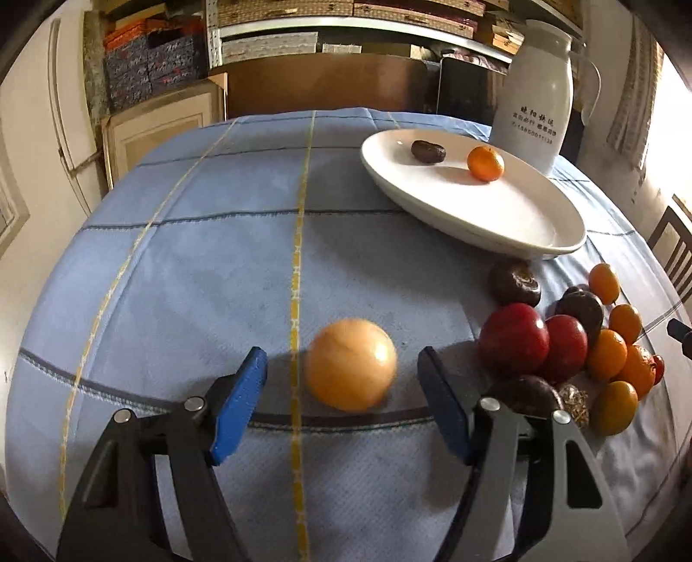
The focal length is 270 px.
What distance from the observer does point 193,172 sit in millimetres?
280

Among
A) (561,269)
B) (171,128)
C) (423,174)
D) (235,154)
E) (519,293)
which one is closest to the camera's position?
(519,293)

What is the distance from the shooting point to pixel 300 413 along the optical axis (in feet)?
0.379

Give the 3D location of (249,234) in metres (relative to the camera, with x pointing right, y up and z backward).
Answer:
(-0.073, 0.040, -0.200)

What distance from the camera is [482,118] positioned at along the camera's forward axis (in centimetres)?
91.1

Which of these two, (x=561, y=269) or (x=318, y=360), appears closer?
(x=318, y=360)

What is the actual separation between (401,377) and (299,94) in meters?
1.109

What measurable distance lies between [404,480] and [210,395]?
0.090m

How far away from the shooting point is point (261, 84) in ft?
2.644

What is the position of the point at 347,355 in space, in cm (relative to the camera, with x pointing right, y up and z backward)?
(0.2, -2.8, -10.4)

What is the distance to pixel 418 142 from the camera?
0.282m

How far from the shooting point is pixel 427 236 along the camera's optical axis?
0.672 feet

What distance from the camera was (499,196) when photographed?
0.255 m

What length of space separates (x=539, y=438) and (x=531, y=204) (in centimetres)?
30.0

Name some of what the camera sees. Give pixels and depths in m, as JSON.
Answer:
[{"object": "pale yellow-orange fruit", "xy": [351, 364], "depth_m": 0.103}]

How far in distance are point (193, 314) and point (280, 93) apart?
1060 millimetres

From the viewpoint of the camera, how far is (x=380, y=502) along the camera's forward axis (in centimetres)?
8.7

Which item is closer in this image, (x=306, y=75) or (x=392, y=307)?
(x=392, y=307)
